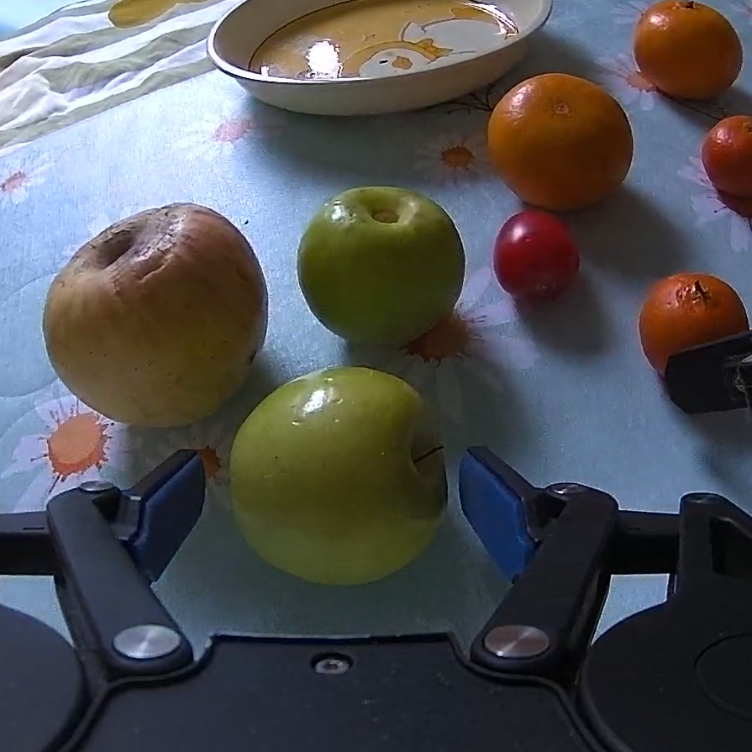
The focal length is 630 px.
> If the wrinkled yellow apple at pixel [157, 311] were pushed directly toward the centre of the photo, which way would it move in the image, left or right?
right
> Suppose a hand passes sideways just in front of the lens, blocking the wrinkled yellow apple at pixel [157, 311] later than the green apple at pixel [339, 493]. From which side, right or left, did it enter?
right
